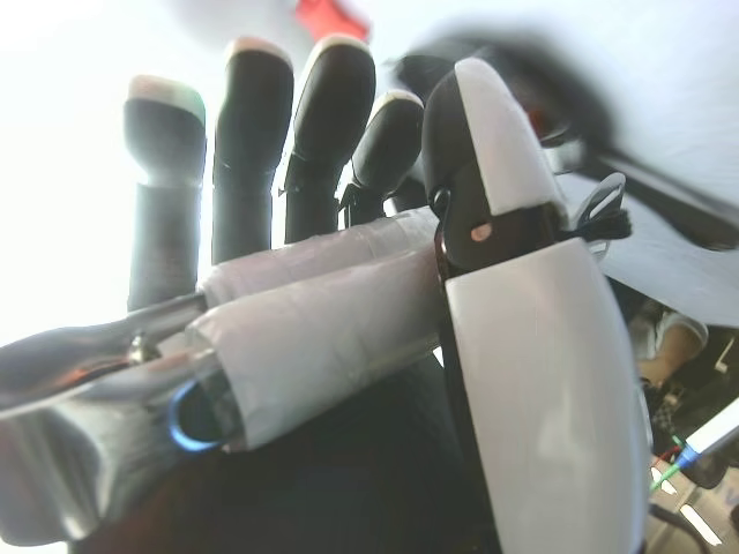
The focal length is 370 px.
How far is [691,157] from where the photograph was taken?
212 millimetres

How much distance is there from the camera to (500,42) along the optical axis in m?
0.21

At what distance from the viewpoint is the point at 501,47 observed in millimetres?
215

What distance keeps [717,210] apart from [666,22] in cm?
16.8

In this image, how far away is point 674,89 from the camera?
0.571ft

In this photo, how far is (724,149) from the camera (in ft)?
0.63

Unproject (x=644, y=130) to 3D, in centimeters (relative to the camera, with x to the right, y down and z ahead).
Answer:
(16.5, -9.5, 21.5)

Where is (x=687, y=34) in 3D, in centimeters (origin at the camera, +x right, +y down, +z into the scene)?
(13.2, -10.6, 14.4)

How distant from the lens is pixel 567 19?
6.70 inches

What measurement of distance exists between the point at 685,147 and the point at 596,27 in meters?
0.10

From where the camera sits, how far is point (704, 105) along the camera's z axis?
0.566 feet

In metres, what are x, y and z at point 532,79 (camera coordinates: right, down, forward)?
(0.101, -0.132, 0.226)

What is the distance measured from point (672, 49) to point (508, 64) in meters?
0.09

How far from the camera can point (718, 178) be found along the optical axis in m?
0.22

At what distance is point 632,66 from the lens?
0.17 m
